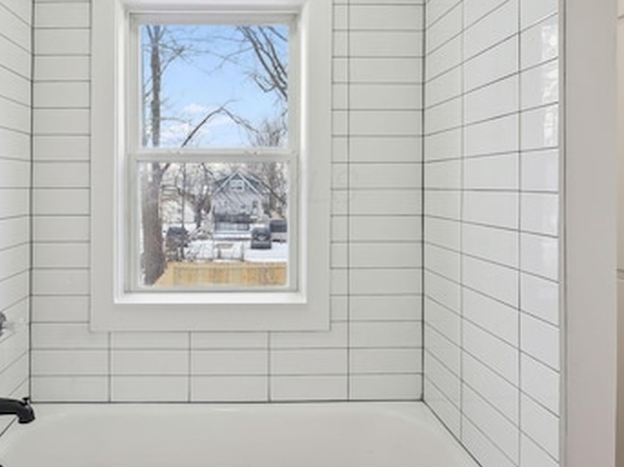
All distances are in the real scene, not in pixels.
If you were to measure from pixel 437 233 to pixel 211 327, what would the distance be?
847 mm

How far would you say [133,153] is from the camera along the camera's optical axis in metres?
2.02

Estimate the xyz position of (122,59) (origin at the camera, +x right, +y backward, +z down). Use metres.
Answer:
(-0.69, -1.93, -0.64)

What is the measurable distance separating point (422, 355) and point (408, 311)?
6.7 inches

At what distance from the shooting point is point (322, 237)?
201 centimetres

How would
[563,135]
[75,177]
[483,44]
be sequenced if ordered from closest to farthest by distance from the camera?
[563,135] → [483,44] → [75,177]

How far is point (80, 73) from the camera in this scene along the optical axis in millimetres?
1842

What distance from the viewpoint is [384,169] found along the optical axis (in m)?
2.04

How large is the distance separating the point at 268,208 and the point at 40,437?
1.11m

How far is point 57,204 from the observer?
1874mm

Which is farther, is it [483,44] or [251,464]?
[251,464]

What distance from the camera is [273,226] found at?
2156 mm

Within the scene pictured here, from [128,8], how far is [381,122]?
1.02m

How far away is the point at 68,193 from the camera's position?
73.9 inches

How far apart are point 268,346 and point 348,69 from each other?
1027 millimetres

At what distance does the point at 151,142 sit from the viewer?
2058 mm

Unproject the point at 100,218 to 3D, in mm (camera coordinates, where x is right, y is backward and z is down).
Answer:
(-744, -1891, -52)

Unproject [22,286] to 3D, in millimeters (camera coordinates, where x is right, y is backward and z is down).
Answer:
(-986, -1819, 180)

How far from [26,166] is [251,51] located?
927 mm

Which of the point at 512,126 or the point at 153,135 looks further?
the point at 153,135

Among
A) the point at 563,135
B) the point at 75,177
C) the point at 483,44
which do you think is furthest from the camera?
the point at 75,177

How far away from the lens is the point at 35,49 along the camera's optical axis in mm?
1818
